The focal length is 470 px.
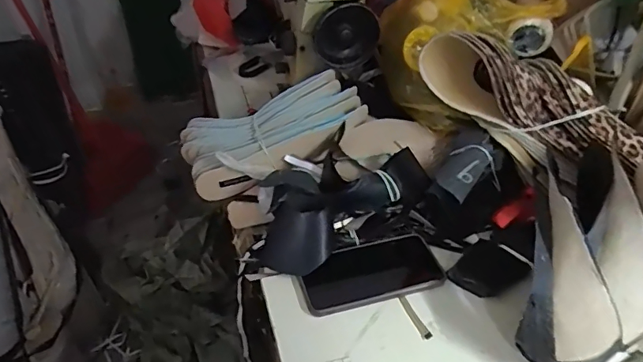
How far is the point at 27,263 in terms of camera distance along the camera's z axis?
1.08 meters

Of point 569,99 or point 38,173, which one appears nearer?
point 569,99

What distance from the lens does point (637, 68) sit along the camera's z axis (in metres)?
0.58

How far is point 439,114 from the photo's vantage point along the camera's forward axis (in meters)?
0.67

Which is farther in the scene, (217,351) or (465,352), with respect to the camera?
(217,351)

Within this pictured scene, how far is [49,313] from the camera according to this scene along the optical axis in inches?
45.08

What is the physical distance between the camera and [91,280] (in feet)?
4.29

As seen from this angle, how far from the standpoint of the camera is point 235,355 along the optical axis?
1113mm

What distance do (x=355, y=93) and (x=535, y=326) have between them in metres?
0.40

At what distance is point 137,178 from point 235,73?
1.07 metres

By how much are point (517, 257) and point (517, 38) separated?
1.096 feet

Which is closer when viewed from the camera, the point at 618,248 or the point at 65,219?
the point at 618,248

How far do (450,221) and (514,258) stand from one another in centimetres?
10.2

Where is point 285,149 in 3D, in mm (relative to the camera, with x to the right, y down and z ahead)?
(-49, -43, 641)

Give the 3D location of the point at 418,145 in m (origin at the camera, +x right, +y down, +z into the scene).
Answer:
(0.134, -0.050, 0.661)

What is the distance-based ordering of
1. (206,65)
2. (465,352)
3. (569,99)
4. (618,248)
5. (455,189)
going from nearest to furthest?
(618,248) < (465,352) < (455,189) < (569,99) < (206,65)

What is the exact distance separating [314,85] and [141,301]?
2.695ft

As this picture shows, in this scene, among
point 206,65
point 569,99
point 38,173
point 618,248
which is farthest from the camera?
point 38,173

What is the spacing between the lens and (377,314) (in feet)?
1.62

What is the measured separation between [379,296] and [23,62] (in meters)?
1.19

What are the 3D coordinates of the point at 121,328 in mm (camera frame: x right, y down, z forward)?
(-562, 413, 1310)

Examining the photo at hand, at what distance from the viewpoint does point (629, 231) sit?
1.350 feet

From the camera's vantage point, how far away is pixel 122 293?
4.049 feet
